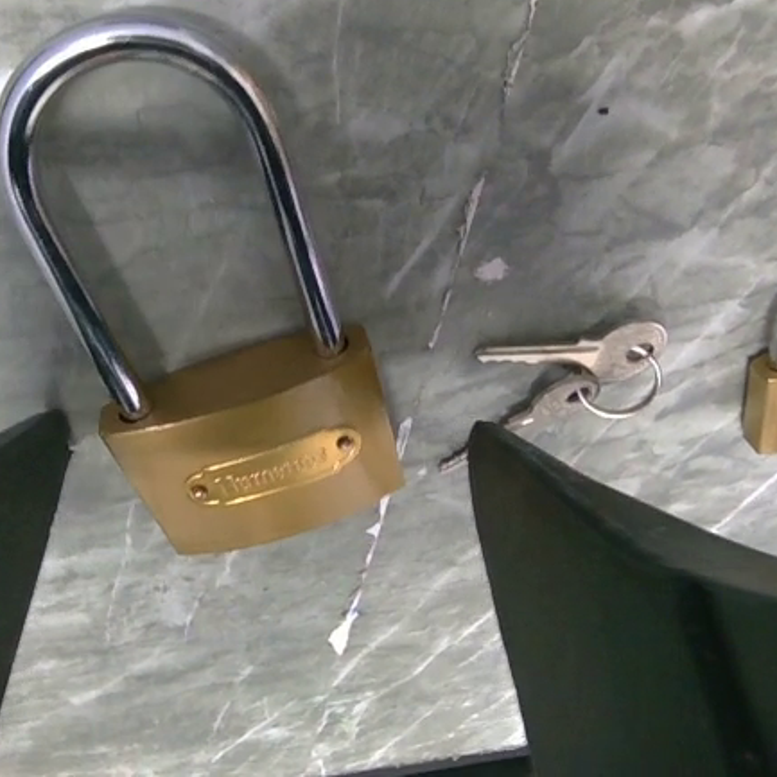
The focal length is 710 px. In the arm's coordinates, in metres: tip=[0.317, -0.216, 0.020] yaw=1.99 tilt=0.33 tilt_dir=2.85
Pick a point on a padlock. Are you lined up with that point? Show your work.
Padlock: at (262, 444)
Spot straight below the gripper: (265, 434)
Gap right in the image ≈ -0.001 m
Gap up in the image ≈ 0.003 m
Image right, in the arm's axes = (cos(yaw), sin(yaw)) = (cos(1.99), sin(1.99)) = (-0.407, 0.913)
Image up, in the arm's axes = (-sin(yaw), cos(yaw)) = (-0.913, -0.407)
Move = gap right × image right + gap up × image up = -0.001 × (-0.407, 0.913) + 0.003 × (-0.913, -0.407) = (-0.002, -0.002) m
New position = tip + move = (0.317, -0.216) + (-0.002, -0.002) = (0.315, -0.218) m
Distance to move = √((-0.002)² + (-0.002)²) = 0.003 m
Lined up (within 0.02 m)? 0.003 < 0.02, so yes
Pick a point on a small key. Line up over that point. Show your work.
Small key: at (609, 356)
Spot straight below the gripper: (265, 434)
Gap right in the image ≈ 0.084 m
Gap up in the image ≈ 0.004 m
Image right, in the arm's axes = (cos(yaw), sin(yaw)) = (cos(1.99), sin(1.99)) = (-0.407, 0.913)
Image up, in the arm's axes = (-sin(yaw), cos(yaw)) = (-0.913, -0.407)
Move = gap right × image right + gap up × image up = 0.084 × (-0.407, 0.913) + 0.004 × (-0.913, -0.407) = (-0.038, 0.075) m
New position = tip + move = (0.317, -0.216) + (-0.038, 0.075) = (0.279, -0.141) m
Distance to move = √((-0.038)² + 0.075²) = 0.084 m
Already lined up (within 0.02 m)? 0.084 ≥ 0.02, so no
